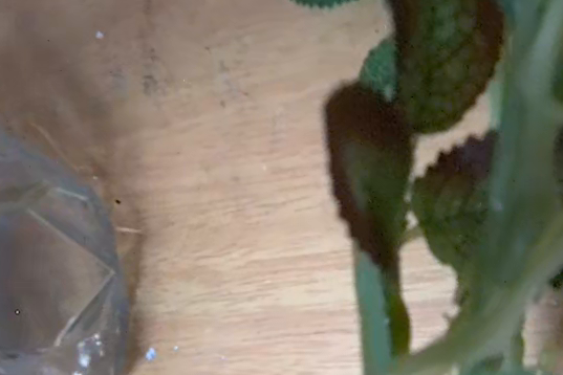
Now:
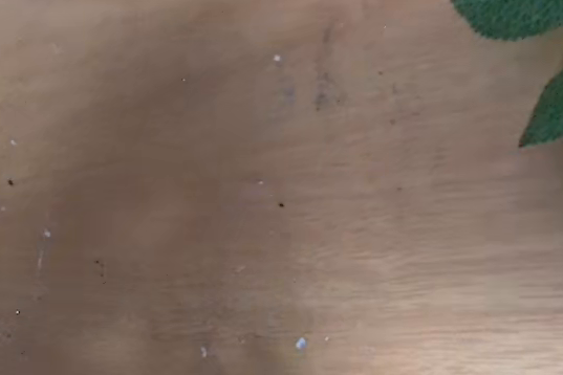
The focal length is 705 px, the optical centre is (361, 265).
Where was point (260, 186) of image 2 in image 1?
[95, 182]
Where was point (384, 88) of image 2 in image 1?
[211, 65]
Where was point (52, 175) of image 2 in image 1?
out of view
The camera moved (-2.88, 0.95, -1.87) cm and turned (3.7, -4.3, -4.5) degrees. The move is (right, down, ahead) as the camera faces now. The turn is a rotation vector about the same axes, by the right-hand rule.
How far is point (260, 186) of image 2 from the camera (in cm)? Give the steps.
Same point in image 1: (95, 182)
Lens distortion: small, but non-square pixels can throw off triangulation
Estimated depth ≈ 24.0 cm
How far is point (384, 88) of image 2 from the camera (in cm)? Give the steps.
Same point in image 1: (211, 65)
Lens distortion: small, but non-square pixels can throw off triangulation
Estimated depth ≈ 21.1 cm
